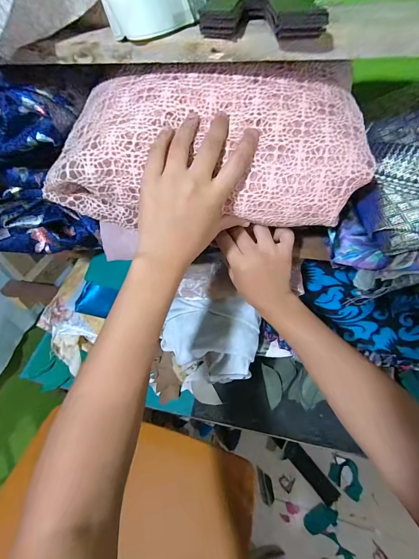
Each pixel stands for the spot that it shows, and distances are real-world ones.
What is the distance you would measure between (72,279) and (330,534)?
1.250m

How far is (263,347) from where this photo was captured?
0.533 meters

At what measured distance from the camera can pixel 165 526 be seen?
0.642 meters

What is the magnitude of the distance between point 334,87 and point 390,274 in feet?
0.675

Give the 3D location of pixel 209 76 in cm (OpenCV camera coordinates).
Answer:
(0.0, -19.5, 27.1)

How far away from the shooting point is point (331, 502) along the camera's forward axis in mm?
1070

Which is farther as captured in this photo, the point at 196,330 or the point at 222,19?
the point at 196,330

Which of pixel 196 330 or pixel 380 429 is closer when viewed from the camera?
pixel 380 429

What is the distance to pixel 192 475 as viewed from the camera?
702mm

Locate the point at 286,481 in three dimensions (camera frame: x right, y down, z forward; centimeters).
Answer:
(30.5, 80.3, 111.7)

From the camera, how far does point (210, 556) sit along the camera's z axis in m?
0.628

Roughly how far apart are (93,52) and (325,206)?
262mm

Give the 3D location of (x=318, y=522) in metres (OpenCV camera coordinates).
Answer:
(0.404, 0.900, 1.041)

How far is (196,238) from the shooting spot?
251 millimetres

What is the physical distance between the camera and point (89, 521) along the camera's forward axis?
18.5cm

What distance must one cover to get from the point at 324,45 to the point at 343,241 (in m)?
0.175

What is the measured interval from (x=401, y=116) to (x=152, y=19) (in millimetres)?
288

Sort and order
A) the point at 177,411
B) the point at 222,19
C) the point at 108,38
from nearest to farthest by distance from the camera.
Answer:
the point at 222,19
the point at 108,38
the point at 177,411

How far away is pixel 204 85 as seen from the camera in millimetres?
269

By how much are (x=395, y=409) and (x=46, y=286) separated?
79.0 centimetres

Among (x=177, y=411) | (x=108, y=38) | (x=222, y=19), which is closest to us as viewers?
(x=222, y=19)

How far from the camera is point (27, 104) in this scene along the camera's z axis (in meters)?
0.286

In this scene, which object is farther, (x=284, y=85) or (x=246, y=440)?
(x=246, y=440)
